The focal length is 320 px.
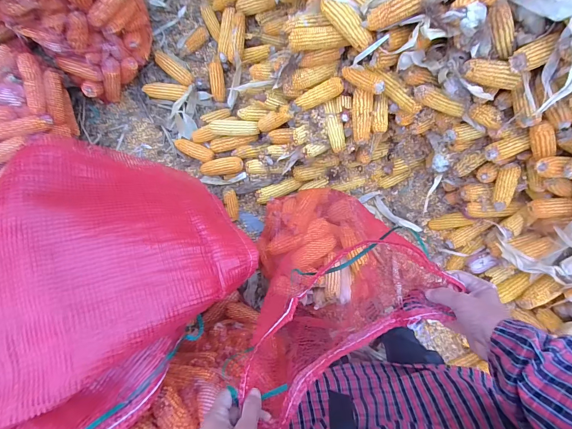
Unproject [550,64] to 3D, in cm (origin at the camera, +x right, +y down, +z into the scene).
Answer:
(54.3, -30.7, 64.9)

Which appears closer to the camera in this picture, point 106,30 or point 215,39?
point 106,30

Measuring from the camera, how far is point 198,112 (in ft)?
3.408

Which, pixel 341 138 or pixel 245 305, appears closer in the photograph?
pixel 341 138

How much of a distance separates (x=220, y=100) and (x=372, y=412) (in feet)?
3.050

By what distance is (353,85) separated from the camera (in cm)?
83.4

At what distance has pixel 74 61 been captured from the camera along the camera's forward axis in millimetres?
849

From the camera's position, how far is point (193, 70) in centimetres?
102.9

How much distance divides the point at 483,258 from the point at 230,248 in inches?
30.71

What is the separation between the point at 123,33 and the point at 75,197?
0.561 m

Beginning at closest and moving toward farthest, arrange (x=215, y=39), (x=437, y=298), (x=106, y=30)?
(x=437, y=298) < (x=106, y=30) < (x=215, y=39)

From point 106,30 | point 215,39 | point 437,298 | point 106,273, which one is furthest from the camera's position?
point 215,39

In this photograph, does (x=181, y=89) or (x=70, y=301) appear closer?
(x=70, y=301)

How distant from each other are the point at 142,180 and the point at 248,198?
48.9 cm

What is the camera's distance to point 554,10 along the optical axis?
0.572 metres

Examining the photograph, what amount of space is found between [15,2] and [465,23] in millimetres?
887

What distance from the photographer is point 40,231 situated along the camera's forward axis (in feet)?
1.534

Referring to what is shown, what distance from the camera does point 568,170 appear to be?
0.715 m

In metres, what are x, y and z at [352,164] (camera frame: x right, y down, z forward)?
(0.215, -0.162, 1.022)

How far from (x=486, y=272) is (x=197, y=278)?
0.858 meters

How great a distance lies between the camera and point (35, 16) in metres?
0.709

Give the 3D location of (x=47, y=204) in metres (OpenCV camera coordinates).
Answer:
(-0.367, -0.016, 0.487)

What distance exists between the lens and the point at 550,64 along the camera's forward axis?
25.55 inches
